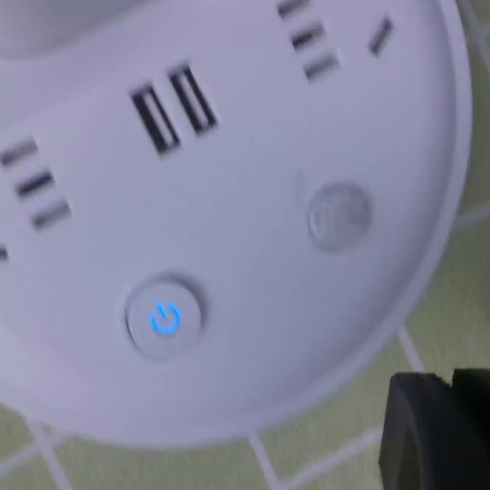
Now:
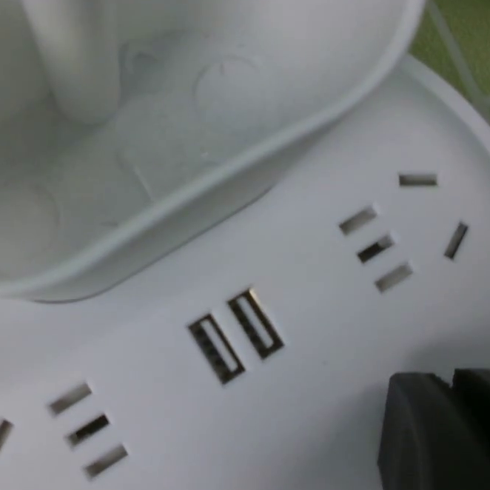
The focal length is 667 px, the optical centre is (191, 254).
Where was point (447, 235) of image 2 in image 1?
[372, 28]
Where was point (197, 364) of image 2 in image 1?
[137, 132]
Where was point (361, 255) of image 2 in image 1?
[294, 41]
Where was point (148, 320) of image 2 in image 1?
[93, 87]
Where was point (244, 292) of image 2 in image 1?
[184, 68]
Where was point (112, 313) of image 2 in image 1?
[59, 78]
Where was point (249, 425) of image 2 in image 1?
[181, 190]
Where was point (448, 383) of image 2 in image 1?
on the gripper
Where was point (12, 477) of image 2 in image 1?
out of view
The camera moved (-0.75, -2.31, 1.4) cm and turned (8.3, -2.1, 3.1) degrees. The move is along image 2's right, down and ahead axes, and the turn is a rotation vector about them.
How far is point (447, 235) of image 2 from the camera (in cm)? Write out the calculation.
In image 1: (372, 28)
Lens distortion: small
Corrected for the turn = (372, 28) rotated by (-8.3, 2.1, -3.1) degrees = (381, 120)
Shift in y = 120 - 235 = -115 px
Pixels from centre = 120 - 254 = -134 px
Depth = (focal length * move down - pixels from centre * move ahead) / shift = (667 * (-2.31) - (-134) * 1.4) / (-115) = (-1540.77 - (-187.6)) / (-115) = -1353.17 / (-115) = 11.8 cm
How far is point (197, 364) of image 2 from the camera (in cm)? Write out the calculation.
In image 1: (137, 132)
Lens distortion: small
Corrected for the turn = (137, 132) rotated by (-8.3, 2.1, -3.1) degrees = (158, 232)
Shift in y = 232 - 364 = -132 px
Pixels from centre = 232 - 254 = -22 px
Depth = (focal length * move down - pixels from centre * move ahead) / shift = (667 * (-2.31) - (-22) * 1.4) / (-132) = (-1540.77 - (-30.8)) / (-132) = -1509.97 / (-132) = 11.4 cm
